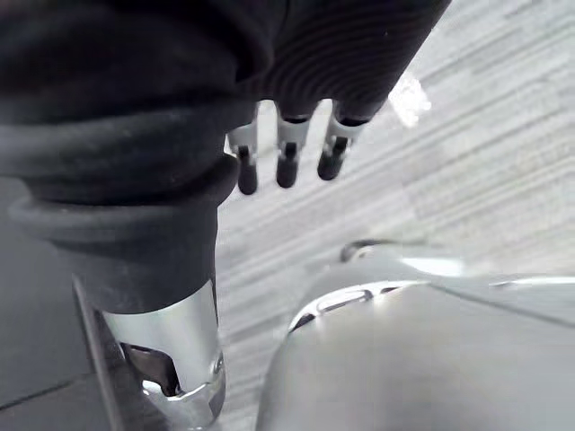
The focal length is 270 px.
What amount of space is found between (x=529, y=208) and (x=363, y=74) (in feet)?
1.966

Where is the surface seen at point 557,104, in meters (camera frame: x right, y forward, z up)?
(0.526, 0.504, 0.232)

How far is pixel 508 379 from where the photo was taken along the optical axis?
10.4 cm

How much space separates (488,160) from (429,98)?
0.574 feet

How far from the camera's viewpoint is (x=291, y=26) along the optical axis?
61 millimetres

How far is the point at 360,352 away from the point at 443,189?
1.578 ft

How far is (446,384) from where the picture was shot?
0.460ft

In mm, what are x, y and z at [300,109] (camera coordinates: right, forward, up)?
(7, 99, 43)

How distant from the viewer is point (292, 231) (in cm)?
63.5

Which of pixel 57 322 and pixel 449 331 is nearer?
pixel 449 331

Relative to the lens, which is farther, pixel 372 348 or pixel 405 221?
pixel 405 221

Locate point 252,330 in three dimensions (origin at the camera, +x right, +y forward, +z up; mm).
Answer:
(-64, 634, -244)

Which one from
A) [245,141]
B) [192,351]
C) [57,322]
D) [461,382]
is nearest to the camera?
[192,351]

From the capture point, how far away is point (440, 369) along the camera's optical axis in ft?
0.516

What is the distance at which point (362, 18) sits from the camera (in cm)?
6.3

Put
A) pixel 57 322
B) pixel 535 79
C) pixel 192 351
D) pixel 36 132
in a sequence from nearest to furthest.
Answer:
pixel 36 132, pixel 192 351, pixel 57 322, pixel 535 79

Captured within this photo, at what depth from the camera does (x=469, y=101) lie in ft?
1.815

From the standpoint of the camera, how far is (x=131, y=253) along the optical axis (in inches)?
2.20

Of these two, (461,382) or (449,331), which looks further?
(449,331)

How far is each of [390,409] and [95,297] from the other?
5.69 inches

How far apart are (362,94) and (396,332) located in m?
0.177

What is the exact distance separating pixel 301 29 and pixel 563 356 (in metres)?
0.165

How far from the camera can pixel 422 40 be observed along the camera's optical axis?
0.243 ft
